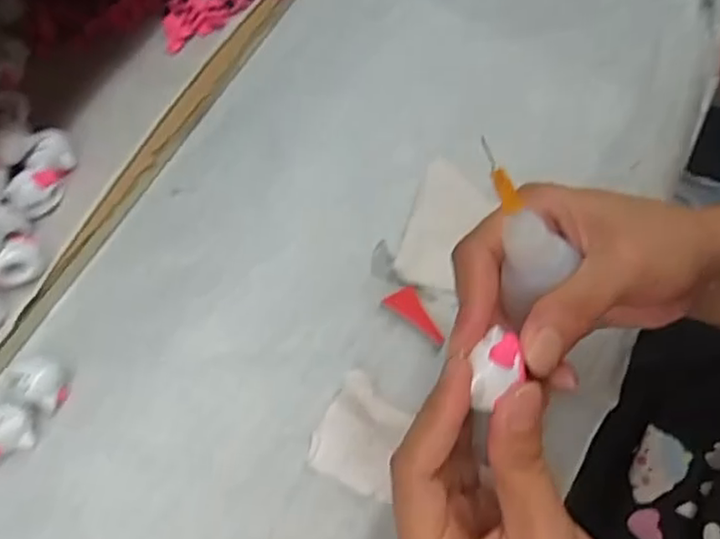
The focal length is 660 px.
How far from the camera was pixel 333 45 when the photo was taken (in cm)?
41.3

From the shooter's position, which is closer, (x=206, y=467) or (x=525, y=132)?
(x=206, y=467)

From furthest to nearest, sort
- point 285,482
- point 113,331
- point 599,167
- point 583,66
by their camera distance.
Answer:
point 583,66, point 599,167, point 113,331, point 285,482

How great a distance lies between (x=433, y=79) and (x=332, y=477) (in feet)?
0.810

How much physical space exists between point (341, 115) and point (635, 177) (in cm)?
17.0

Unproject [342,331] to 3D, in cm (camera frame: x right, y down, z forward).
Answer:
(-0.9, 3.0, 32.2)

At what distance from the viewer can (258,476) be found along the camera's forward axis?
288 mm

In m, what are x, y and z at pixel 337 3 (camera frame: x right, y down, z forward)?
(-0.014, -0.169, 0.421)

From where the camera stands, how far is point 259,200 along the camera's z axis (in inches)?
14.10

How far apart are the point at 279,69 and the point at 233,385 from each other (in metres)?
0.191

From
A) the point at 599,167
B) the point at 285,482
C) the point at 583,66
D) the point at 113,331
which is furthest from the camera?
the point at 583,66

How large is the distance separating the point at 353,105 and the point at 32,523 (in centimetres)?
27.0

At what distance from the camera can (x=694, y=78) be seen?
15.90 inches

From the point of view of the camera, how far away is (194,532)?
0.913 feet

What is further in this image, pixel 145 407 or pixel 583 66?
pixel 583 66

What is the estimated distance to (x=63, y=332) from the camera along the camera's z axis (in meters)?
0.319

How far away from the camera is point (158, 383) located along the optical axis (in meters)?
0.312

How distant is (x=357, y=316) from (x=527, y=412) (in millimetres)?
129

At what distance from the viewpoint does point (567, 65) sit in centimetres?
41.0

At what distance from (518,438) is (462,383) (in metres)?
0.025

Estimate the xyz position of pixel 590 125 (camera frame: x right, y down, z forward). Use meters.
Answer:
(0.134, -0.083, 0.383)

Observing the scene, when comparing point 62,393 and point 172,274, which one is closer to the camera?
point 62,393

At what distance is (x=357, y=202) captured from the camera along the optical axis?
1.167 feet
